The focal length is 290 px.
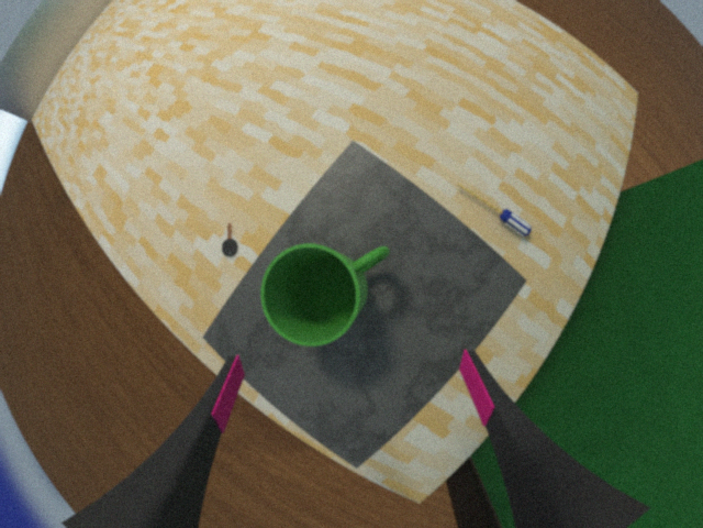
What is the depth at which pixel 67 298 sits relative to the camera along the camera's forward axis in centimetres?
125.6

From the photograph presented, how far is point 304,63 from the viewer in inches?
14.41

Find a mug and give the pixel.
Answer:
(315, 292)

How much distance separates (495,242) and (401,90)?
24.2 cm

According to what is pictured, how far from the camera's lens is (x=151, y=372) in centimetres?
114.1

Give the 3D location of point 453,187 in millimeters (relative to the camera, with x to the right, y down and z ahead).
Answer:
(127, -95, 335)

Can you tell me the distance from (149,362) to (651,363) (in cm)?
178.3

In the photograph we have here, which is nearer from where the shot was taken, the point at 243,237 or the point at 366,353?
the point at 366,353

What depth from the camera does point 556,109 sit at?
1.048 feet

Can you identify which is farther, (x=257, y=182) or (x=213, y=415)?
(x=257, y=182)

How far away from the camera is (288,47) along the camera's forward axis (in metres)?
0.371

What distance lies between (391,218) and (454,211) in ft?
0.258

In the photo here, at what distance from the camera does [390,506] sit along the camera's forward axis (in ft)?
3.229

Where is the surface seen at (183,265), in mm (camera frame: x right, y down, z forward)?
(-246, 2, 374)

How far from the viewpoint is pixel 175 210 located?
380 millimetres

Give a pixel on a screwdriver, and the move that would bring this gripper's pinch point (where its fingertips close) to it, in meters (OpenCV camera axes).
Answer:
(508,217), offset (0.189, -0.104, 0.183)

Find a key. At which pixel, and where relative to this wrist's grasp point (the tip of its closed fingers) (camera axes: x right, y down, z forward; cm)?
(230,244), offset (-16.3, -7.4, 23.5)

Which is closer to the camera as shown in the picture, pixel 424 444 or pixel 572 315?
pixel 424 444

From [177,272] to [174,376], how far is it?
108.8cm

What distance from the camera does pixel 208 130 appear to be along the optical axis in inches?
14.95
